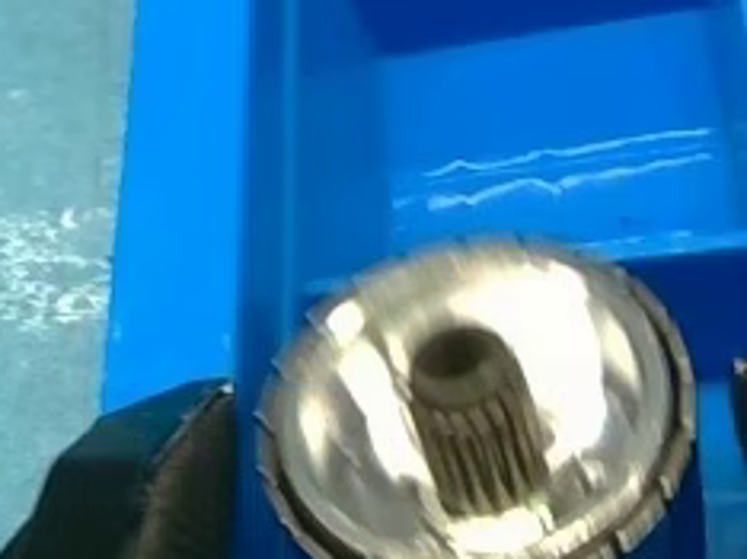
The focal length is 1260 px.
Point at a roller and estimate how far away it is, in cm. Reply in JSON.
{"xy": [483, 464], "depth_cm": 10.1}
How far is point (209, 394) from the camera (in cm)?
9.8
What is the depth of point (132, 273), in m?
0.123
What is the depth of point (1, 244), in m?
0.207
